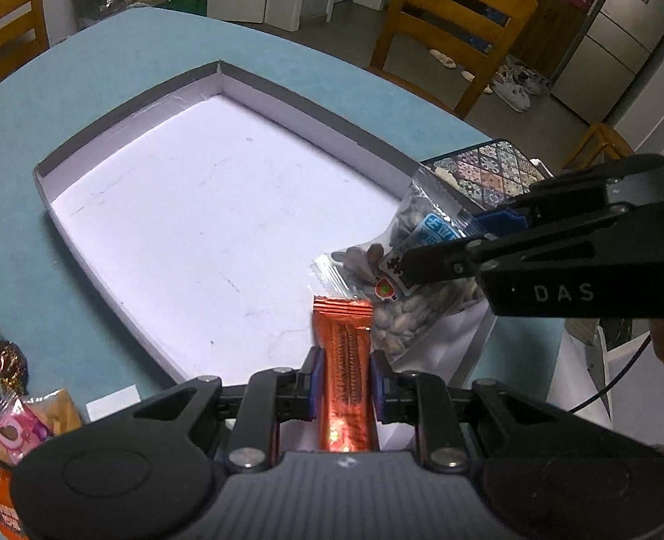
depth to the spot at (276, 15): 193.7 centimeters
sensor-to-spot at (218, 214) distance: 21.2 centimeters
nearer of the spot at (336, 380) and the spot at (103, 303): The spot at (336, 380)
range to the spot at (220, 203): 21.7 centimeters
the spot at (242, 58) z-depth: 32.3 centimeters
the spot at (211, 100) to the spot at (103, 303) dist: 20.3 centimeters
